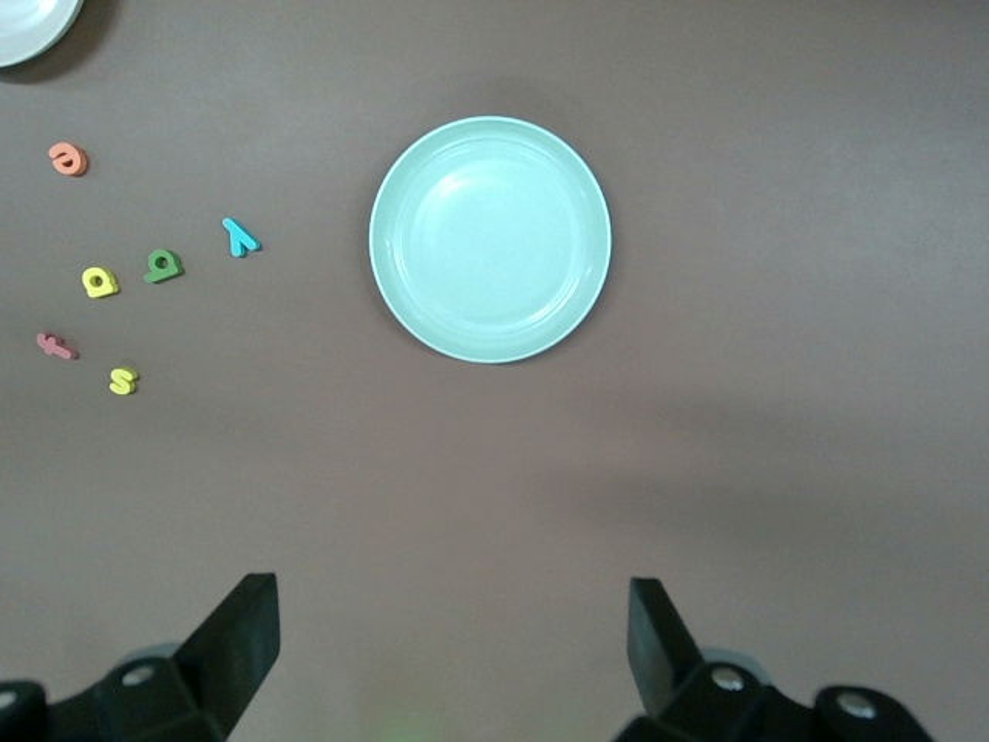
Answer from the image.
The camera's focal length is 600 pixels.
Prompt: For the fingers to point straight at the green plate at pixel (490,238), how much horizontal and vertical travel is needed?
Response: right by 8 mm / up by 133 mm

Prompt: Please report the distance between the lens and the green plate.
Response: 509 mm

